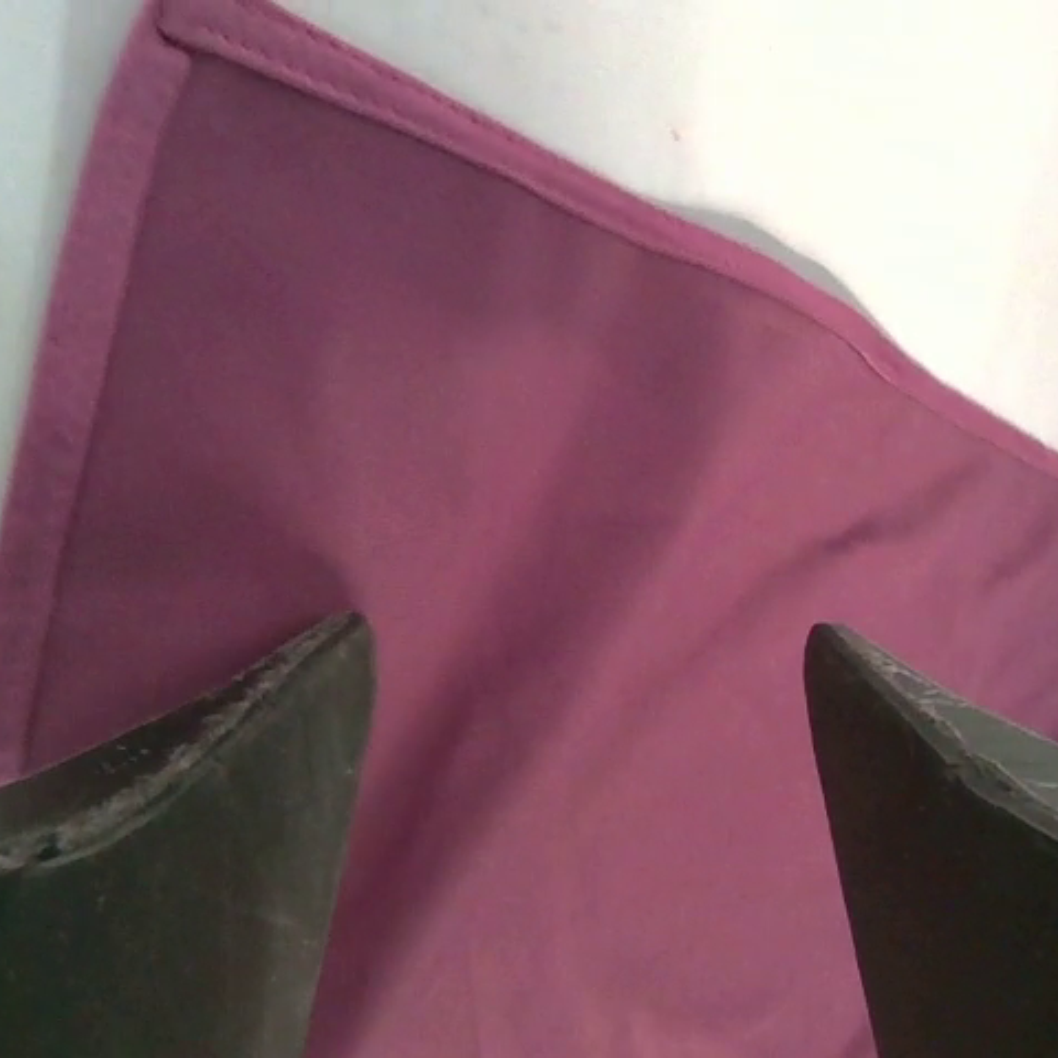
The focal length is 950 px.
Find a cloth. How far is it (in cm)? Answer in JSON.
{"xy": [437, 397], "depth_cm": 15.0}
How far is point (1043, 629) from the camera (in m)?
0.350
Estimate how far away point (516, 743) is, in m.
0.179
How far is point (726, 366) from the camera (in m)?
0.195
